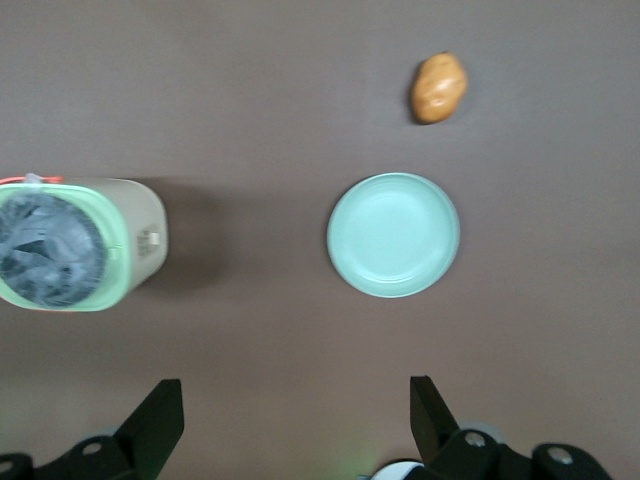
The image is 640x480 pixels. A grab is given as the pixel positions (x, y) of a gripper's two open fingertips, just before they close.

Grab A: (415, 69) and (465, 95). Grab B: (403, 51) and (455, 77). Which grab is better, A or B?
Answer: A

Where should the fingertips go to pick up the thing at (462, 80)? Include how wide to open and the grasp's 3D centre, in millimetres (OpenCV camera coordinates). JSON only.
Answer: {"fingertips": [[409, 78], [464, 103]], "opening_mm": 87, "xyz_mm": [159, -213, 544]}

